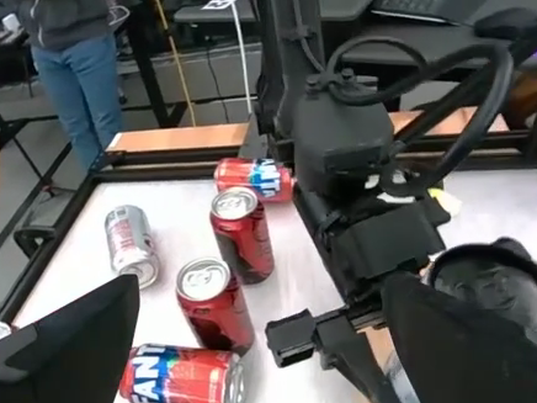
The vertical direction in the picture that takes the silver can @ (x=128, y=236) to the slim can @ (x=184, y=381) is down.
Horizontal centring requires the silver can @ (x=128, y=236) to move toward the right.
